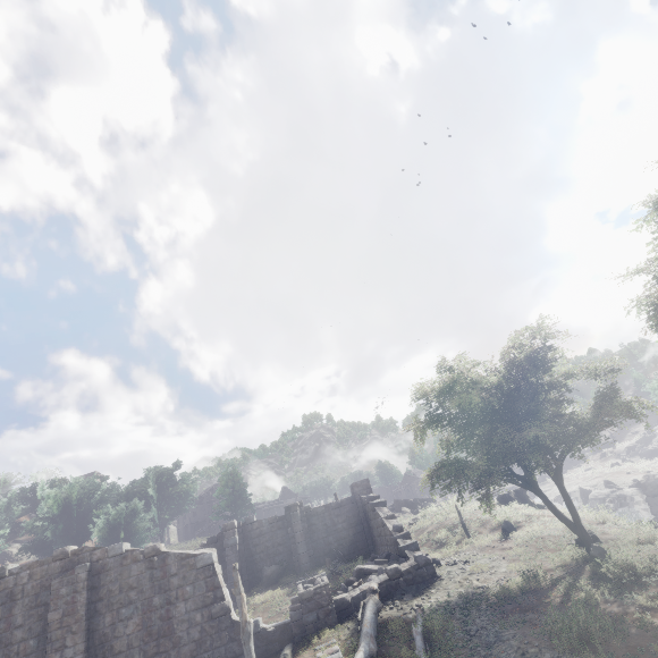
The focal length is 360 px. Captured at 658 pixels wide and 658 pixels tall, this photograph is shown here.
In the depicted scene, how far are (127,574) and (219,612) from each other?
13.7 ft

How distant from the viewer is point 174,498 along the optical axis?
54.2m

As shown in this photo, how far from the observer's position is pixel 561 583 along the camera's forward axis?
40.8 feet

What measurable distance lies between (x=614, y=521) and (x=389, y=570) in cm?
1209

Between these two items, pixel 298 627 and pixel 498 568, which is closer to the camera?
pixel 298 627

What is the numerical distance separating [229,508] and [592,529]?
110 ft

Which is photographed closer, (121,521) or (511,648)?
(511,648)

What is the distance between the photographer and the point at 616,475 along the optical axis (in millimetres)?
51516

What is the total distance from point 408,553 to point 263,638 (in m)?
7.11

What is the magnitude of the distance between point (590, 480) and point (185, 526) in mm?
72173

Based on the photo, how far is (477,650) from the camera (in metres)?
10.4

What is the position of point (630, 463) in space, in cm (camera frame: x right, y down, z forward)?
(4781, 2157, 5725)

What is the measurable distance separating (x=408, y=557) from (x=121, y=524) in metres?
37.6

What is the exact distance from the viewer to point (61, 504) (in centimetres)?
4724

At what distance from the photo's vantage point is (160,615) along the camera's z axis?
47.8 feet

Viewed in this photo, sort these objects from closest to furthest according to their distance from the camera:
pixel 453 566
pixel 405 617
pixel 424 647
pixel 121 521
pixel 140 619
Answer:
pixel 424 647 → pixel 405 617 → pixel 140 619 → pixel 453 566 → pixel 121 521

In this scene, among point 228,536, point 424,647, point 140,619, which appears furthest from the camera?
point 228,536

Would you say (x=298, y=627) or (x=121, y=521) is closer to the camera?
(x=298, y=627)

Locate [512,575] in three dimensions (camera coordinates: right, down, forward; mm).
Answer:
(7363, 9971, 14518)

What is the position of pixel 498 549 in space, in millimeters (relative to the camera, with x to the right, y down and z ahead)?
(8584, 11237, 18290)

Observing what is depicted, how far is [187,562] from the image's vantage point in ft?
51.0

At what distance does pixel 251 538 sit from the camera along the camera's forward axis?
24191 mm

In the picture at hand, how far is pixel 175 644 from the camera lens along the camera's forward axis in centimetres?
1413
